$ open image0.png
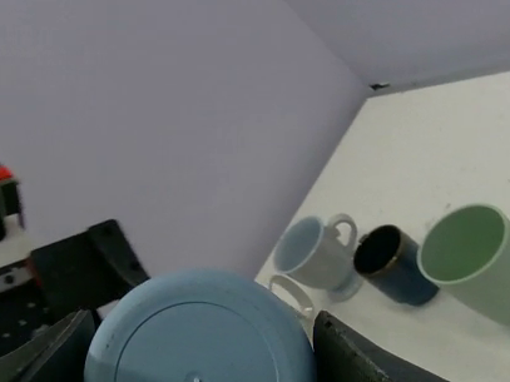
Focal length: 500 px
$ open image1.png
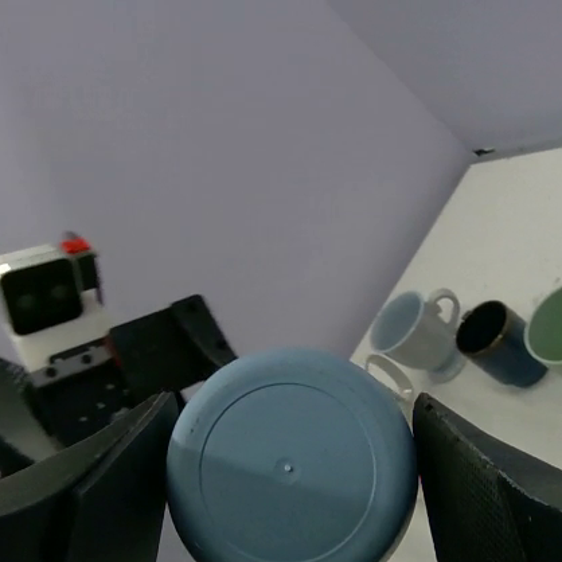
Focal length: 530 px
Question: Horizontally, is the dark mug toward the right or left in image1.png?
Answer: Right.

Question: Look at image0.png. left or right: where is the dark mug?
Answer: Right.

